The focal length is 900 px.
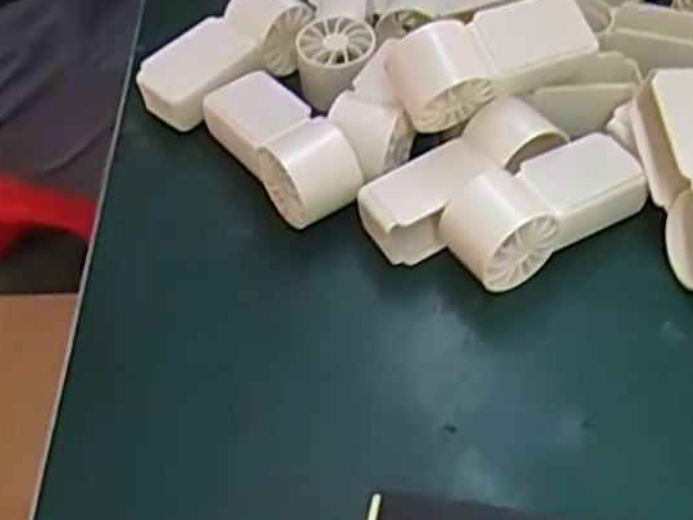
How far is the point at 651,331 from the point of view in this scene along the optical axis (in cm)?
35.6

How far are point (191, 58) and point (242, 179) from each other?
0.085 m

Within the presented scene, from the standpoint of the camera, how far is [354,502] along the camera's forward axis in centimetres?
31.2

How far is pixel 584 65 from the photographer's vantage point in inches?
16.42

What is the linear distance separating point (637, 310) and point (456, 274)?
7.6cm

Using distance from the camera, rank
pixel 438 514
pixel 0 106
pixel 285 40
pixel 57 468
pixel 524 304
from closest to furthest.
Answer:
pixel 438 514 → pixel 57 468 → pixel 524 304 → pixel 285 40 → pixel 0 106

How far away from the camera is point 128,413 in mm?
351

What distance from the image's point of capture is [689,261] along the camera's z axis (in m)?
0.357

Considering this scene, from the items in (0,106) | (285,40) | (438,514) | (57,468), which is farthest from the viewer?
(0,106)

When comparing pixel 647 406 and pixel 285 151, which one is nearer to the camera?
pixel 647 406

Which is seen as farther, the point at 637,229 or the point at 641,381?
the point at 637,229

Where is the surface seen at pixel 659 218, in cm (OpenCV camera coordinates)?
(13.5, -1.8, 38.1)

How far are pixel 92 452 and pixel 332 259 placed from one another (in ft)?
0.404

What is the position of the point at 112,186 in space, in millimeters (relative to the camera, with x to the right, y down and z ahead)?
(-113, -36, 441)

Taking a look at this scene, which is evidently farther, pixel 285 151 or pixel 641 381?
pixel 285 151

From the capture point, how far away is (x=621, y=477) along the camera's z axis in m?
0.314

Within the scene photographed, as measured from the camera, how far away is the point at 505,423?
1.080 feet

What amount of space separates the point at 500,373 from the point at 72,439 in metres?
0.164

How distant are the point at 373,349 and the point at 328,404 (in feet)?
0.097

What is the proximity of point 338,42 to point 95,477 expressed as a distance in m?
0.236

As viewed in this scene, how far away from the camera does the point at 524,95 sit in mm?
409

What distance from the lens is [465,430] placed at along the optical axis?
1.076 ft

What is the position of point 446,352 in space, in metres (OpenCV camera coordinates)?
(0.039, 0.036, 0.352)
